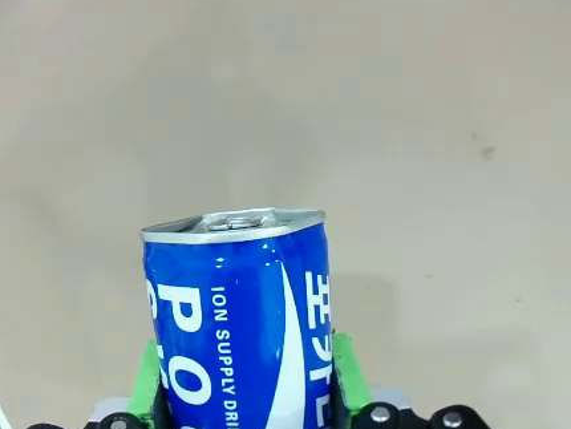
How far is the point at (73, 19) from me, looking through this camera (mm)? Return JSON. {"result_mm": 374}
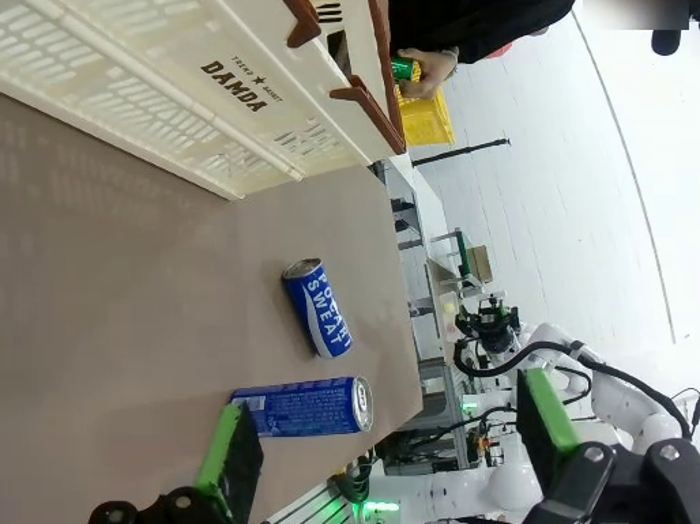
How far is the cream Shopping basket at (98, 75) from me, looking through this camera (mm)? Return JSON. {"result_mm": 278}
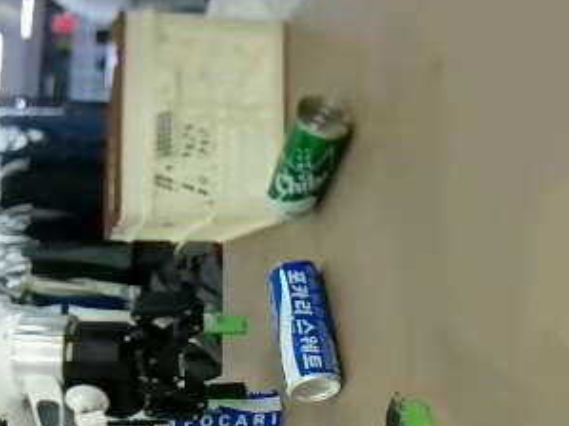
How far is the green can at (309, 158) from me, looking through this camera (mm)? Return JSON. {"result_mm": 646}
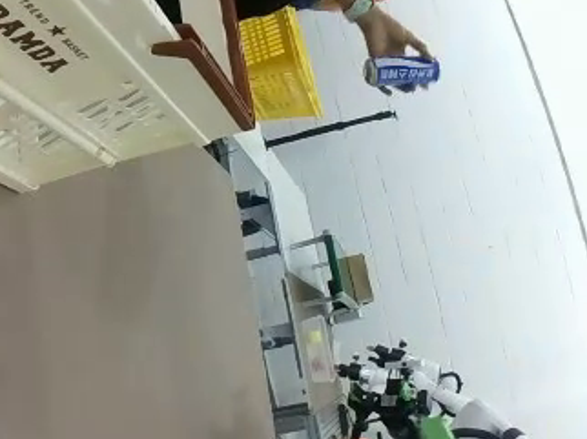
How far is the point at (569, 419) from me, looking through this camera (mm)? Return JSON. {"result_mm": 3515}
